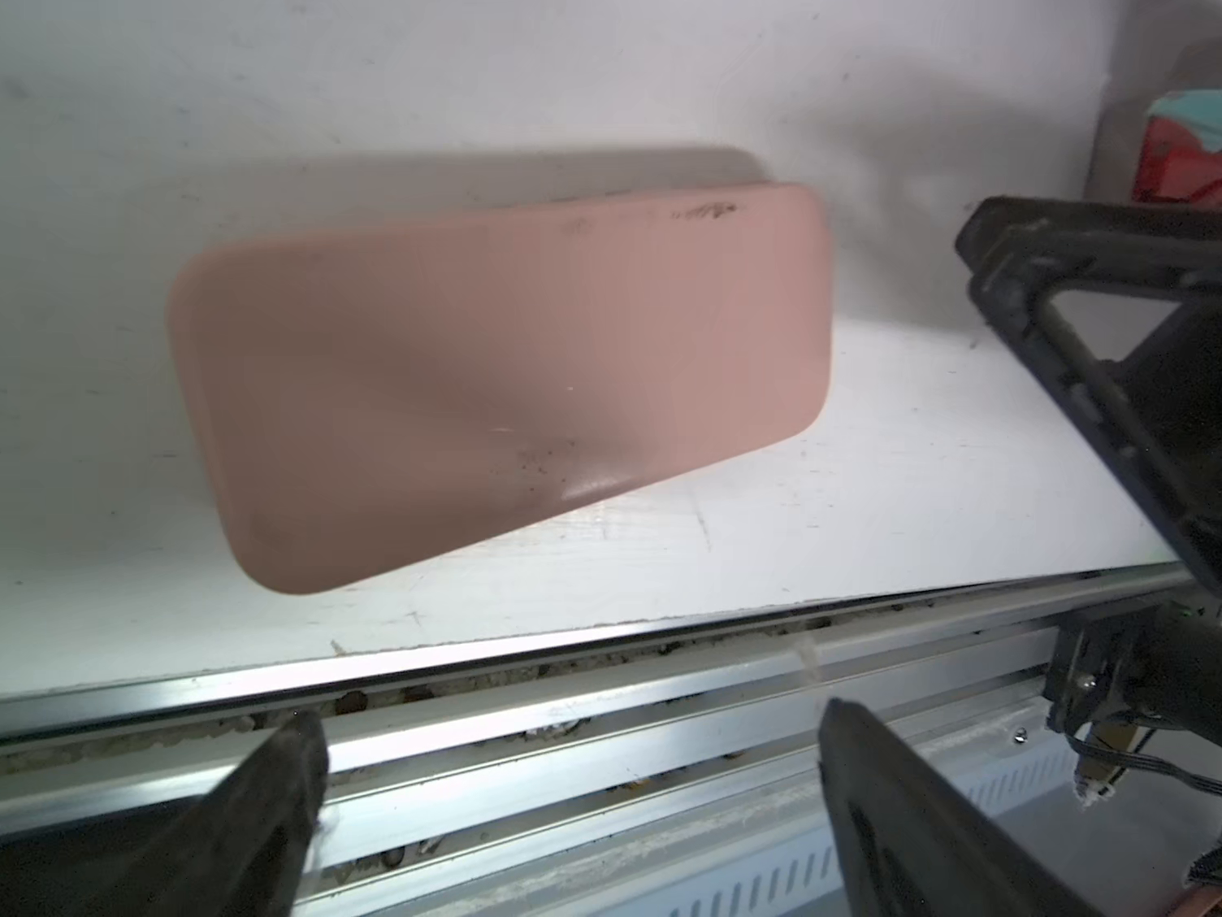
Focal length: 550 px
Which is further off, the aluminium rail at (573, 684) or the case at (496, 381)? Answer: aluminium rail
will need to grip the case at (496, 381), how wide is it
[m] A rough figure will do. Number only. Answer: 0.07
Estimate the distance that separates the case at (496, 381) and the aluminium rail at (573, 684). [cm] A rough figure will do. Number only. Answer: 11
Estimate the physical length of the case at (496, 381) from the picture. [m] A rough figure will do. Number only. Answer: 0.17
